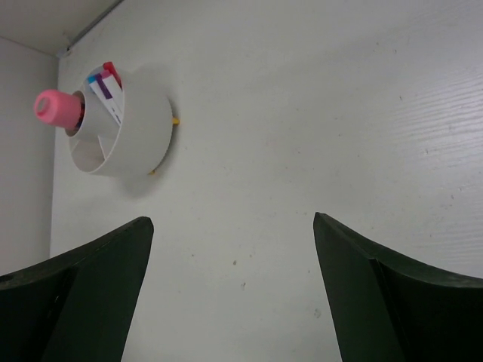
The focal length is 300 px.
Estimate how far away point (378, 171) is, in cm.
26.4
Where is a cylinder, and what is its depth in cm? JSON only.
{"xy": [56, 108], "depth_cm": 34.5}
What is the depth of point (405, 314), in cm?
6.6
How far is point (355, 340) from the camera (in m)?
0.096
